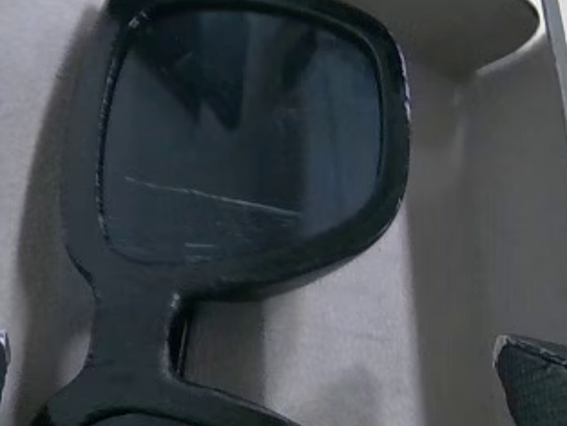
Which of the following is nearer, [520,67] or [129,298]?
[129,298]

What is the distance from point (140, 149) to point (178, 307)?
0.03 meters

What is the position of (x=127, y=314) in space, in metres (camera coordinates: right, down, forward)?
(-0.022, 0.014, 0.099)

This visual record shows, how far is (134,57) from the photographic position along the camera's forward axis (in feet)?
0.39

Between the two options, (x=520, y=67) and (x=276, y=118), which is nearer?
(x=276, y=118)

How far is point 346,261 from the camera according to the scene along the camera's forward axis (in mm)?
117

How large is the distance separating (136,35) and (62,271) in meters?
0.04

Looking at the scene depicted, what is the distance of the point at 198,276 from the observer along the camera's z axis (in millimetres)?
105

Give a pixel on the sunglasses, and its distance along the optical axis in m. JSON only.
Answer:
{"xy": [221, 401], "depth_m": 0.093}

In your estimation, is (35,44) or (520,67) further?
(520,67)

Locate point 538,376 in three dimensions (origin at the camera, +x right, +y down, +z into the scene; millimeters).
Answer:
(33, 21, 96)

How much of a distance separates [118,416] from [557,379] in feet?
0.18

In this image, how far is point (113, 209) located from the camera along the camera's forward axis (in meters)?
0.11

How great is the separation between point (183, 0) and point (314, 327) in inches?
2.39

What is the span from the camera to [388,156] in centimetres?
12.3

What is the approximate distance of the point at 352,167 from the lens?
0.396ft

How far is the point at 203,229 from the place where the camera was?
0.358 feet

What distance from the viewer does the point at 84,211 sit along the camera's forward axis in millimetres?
106
